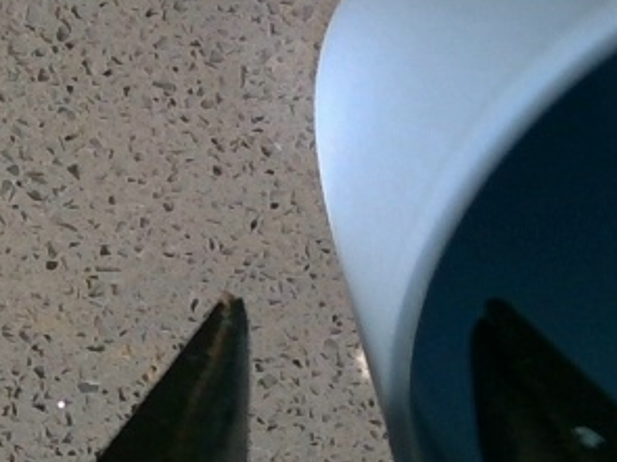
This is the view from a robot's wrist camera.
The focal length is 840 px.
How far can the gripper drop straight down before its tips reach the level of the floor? around 0.080 m
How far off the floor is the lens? around 0.173 m
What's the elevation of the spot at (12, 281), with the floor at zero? around 0.000 m
